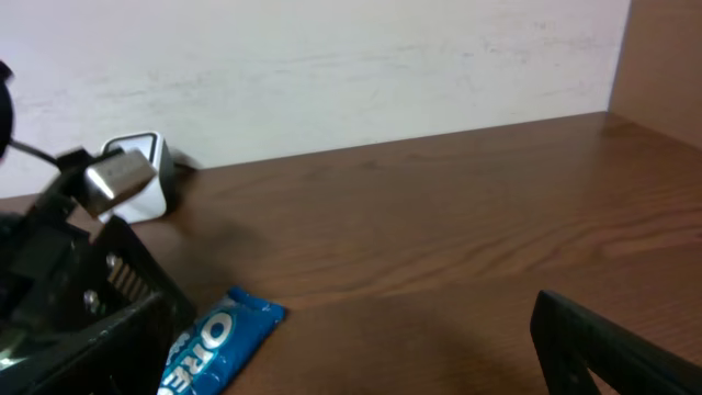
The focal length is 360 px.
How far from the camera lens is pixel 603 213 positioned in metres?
0.39

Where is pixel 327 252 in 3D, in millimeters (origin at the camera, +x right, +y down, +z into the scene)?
(-22, 60, 379)

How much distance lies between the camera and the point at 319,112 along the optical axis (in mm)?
579

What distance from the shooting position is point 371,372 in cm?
25.6

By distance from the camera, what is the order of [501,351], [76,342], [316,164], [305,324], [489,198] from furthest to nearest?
1. [316,164]
2. [489,198]
3. [305,324]
4. [501,351]
5. [76,342]

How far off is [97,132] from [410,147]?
496 mm

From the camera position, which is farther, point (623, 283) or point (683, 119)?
point (683, 119)

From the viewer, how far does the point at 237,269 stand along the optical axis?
0.37m

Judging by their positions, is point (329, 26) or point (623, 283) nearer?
point (623, 283)

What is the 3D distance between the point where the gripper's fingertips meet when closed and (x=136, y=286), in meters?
0.16

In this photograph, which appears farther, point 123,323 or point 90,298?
point 90,298

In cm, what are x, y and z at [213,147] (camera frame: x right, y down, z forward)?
(-22.0, -7.9, 58.2)

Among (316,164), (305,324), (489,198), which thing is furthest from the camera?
(316,164)

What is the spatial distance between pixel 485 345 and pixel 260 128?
0.45 metres

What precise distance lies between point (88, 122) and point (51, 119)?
51 millimetres

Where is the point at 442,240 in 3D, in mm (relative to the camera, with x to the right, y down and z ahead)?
(100, 47, 376)

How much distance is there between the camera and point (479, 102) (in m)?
0.61

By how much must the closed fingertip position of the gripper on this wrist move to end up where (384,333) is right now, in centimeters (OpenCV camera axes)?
(3.0, 7.5, 19.0)

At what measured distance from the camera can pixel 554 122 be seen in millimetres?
625

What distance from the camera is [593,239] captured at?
35.4 centimetres

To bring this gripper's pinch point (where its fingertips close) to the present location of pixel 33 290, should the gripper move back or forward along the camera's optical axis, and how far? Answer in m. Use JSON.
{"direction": "forward", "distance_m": 0.064}

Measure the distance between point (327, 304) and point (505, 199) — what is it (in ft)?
0.84

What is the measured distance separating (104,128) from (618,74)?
0.86m

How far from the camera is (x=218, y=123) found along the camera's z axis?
56.4 cm

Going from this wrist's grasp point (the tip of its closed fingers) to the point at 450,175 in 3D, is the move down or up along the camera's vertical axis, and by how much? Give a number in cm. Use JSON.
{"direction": "up", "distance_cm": 6.4}

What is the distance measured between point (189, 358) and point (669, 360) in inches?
10.38

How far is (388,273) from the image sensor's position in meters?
0.34
